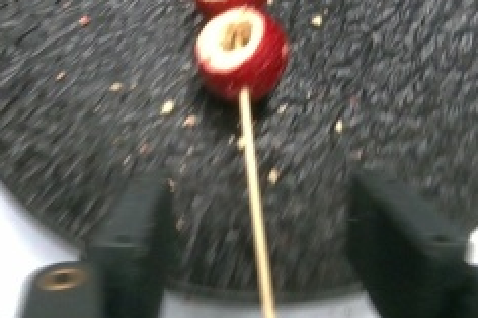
Operator: If one arm comes in from the left edge of the photo and another from the right, which arm is farther from the dark textured plate near (x=410, y=69), left or right?
Robot: left
Operator: In a vertically flipped version of this photo, is the dark textured plate near (x=410, y=69) on the right or left?
Robot: right
